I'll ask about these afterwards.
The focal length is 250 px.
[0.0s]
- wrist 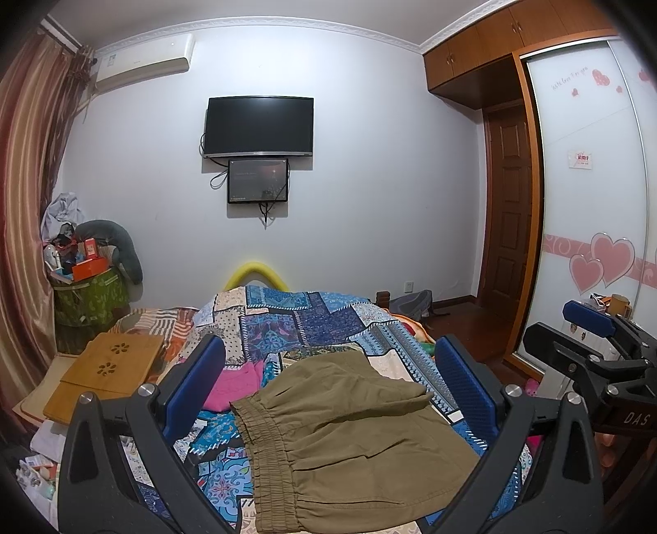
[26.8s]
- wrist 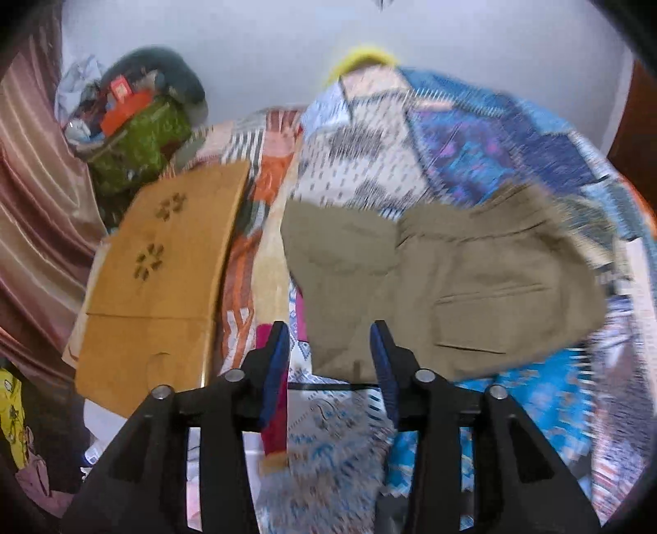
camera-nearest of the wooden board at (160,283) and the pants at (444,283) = pants
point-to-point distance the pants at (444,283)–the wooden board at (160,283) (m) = 0.39
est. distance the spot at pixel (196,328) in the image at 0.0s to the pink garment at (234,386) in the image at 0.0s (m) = 0.35
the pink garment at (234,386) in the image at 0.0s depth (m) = 0.54
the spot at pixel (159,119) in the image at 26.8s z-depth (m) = 0.83
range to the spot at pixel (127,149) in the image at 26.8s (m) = 0.75
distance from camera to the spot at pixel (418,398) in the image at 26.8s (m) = 0.07
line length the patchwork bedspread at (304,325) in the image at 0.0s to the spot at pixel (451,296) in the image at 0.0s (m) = 1.95
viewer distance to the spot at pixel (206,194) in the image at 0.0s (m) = 1.49
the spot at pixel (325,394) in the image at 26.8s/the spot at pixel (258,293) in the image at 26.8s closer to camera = spot at pixel (325,394) in the image at 26.8s
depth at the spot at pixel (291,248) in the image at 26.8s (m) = 0.24
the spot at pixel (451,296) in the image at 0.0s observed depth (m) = 2.32
